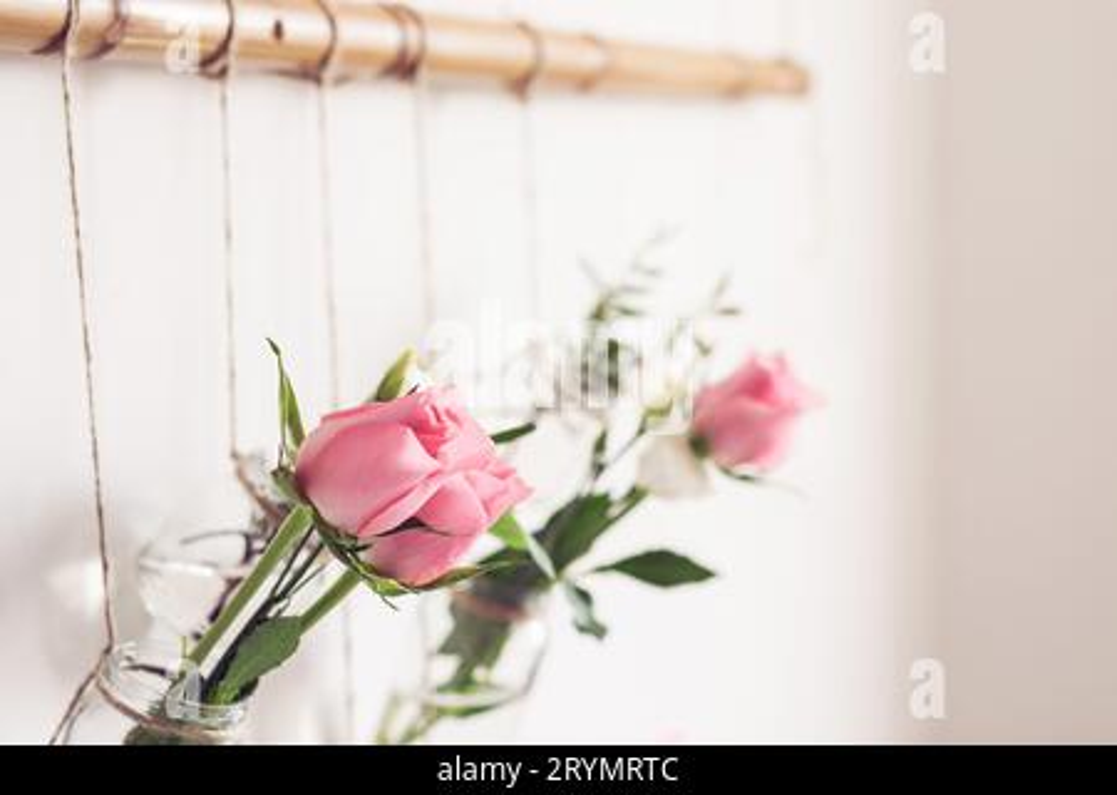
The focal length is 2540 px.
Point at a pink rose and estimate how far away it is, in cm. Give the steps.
Pixel: (408, 480)
Opposite edges: (301, 450), (510, 508)
Span in pixels = sqrt((510 - 301)^2 + (508 - 450)^2) = 217 px
Physical span: about 6.1 cm
Distance = focal length * physical span / span in pixels = 2540 * 6.1 / 217 = 71.4 cm
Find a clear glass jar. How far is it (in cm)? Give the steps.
Pixel: (150, 704)
Opposite edges: (83, 699), (244, 711)
Span in pixels = sqrt((244 - 83)^2 + (711 - 699)^2) = 161 px
Physical span: about 4.8 cm
Distance = focal length * physical span / span in pixels = 2540 * 4.8 / 161 = 75.7 cm
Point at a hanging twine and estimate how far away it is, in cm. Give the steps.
Pixel: (529, 165)
Opposite edges: (527, 23), (532, 316)
Span in pixels = sqrt((532 - 527)^2 + (316 - 23)^2) = 293 px
Physical span: about 10.9 cm
Distance = focal length * physical span / span in pixels = 2540 * 10.9 / 293 = 94.5 cm
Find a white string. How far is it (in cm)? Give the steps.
Pixel: (229, 264)
Opposite edges: (224, 70), (234, 463)
Span in pixels = sqrt((234 - 224)^2 + (463 - 70)^2) = 393 px
Physical span: about 12.6 cm
Distance = focal length * physical span / span in pixels = 2540 * 12.6 / 393 = 81.4 cm
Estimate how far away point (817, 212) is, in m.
1.116
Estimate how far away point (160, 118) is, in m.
0.800
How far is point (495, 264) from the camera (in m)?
0.939
